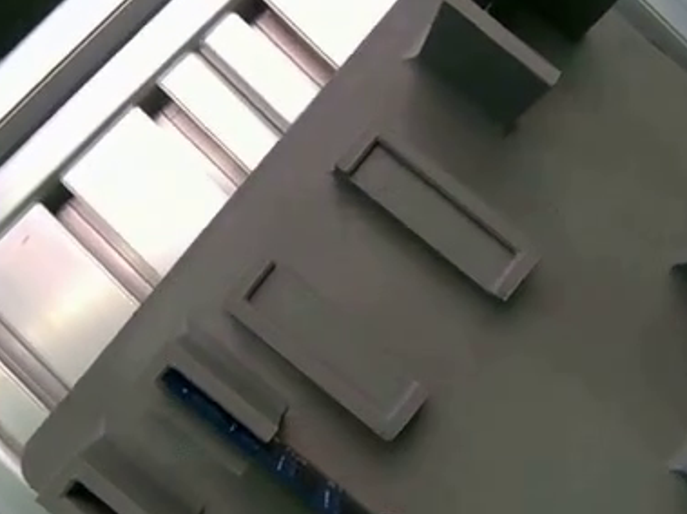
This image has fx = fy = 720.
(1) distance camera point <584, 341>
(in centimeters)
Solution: 20.2 cm
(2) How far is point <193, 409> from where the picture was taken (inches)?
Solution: 6.9 in
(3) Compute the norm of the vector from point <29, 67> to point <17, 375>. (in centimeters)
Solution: 8.9 cm
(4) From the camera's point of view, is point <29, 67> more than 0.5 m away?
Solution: no
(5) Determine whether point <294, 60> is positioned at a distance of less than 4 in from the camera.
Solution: no
